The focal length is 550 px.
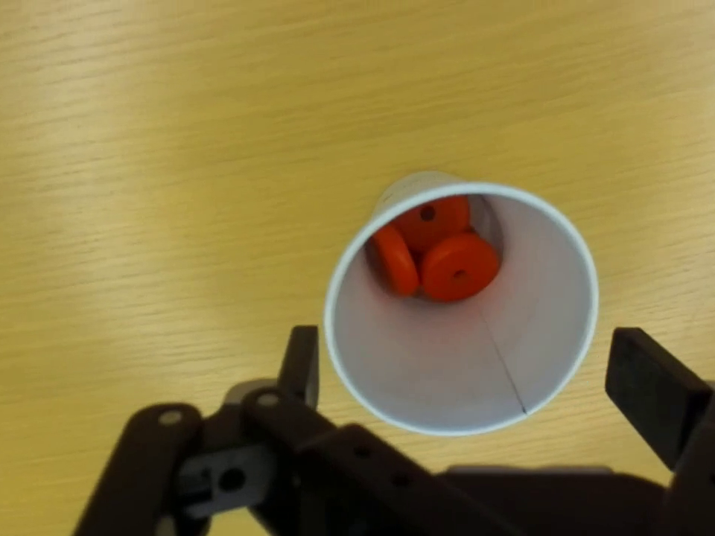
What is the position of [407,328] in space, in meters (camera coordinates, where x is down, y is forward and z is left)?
(0.028, 0.249, -0.023)

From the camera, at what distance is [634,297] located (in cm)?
28.9

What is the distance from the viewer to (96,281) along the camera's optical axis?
29.6cm

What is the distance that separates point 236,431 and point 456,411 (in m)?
0.108

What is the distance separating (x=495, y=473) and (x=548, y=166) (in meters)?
0.203

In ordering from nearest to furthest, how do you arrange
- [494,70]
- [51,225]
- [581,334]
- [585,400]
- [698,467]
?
[698,467], [581,334], [494,70], [51,225], [585,400]

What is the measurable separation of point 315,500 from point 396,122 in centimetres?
20.2

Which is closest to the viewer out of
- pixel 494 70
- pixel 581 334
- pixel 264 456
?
pixel 264 456

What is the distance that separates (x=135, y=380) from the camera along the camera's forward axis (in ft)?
1.039

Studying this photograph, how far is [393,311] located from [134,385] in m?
0.166

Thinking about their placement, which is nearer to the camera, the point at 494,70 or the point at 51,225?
the point at 494,70

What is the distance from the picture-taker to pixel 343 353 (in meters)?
0.191

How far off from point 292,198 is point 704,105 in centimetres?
20.1

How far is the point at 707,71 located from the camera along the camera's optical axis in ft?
0.818

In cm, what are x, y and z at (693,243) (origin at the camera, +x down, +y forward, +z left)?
(-1.2, 27.8, -17.2)

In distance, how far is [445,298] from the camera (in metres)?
0.265

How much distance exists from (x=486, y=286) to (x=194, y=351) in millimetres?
165

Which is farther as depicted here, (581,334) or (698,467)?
(581,334)

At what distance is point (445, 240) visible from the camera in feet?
0.828

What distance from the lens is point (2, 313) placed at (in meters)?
0.304

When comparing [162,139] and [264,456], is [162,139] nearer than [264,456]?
No

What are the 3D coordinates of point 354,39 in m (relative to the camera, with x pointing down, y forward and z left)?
(-0.104, 0.250, 0.002)

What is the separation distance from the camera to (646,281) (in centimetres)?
28.6
